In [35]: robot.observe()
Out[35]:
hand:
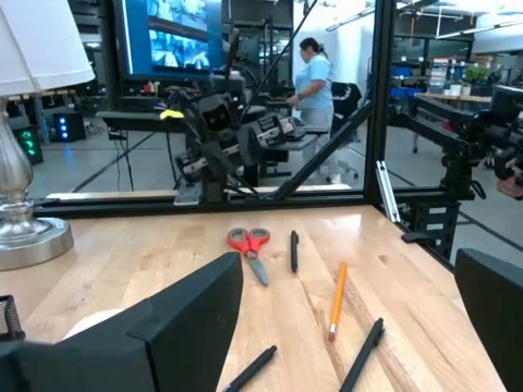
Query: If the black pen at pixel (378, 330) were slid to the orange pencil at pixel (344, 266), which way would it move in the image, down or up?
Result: Up
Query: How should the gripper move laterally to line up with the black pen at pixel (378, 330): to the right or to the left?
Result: Right
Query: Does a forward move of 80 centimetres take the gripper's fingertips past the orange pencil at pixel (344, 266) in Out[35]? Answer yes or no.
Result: Yes
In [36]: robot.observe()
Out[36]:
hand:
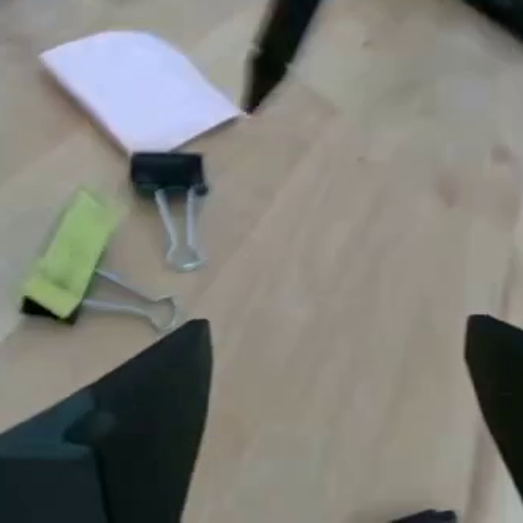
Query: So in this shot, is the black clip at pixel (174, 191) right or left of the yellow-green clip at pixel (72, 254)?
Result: Right
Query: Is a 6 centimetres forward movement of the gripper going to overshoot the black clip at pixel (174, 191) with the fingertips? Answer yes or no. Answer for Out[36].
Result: No
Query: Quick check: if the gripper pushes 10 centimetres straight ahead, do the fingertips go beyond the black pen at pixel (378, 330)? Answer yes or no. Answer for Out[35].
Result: No
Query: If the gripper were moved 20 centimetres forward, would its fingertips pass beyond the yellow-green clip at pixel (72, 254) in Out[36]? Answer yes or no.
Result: Yes
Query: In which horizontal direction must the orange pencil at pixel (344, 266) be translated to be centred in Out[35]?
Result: Left
